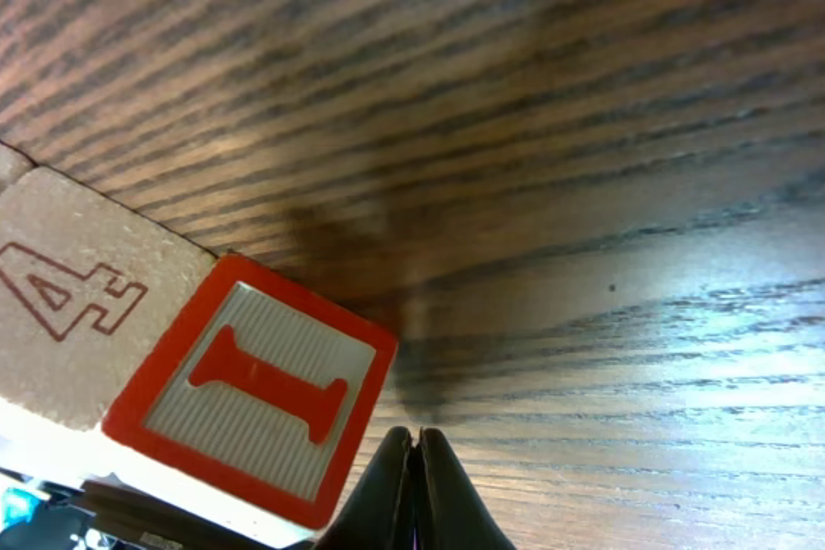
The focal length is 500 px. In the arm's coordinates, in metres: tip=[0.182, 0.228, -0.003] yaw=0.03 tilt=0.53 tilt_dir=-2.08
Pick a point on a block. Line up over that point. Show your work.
Block: pixel (66, 280)
Where the gripper would land: (422, 419)
Error right in the image ≈ -0.047 m
Error up in the image ≈ 0.044 m
Image right, in the arm's axes = (cos(yaw), sin(yaw)) = (cos(0.03), sin(0.03)) = (1.000, 0.030)
Image up, in the arm's axes = (-sin(yaw), cos(yaw)) = (-0.030, 1.000)
Move = error right × image right + error up × image up = -0.047 × (1.000, 0.030) + 0.044 × (-0.030, 1.000) = (-0.048, 0.043) m
Goal = tip + move = (0.182, 0.228) + (-0.048, 0.043) = (0.134, 0.271) m
Length of the move = √((-0.048)² + 0.043²) = 0.064 m
Lined up to begin with (within 0.02 m)? 0.064 ≥ 0.02, so no
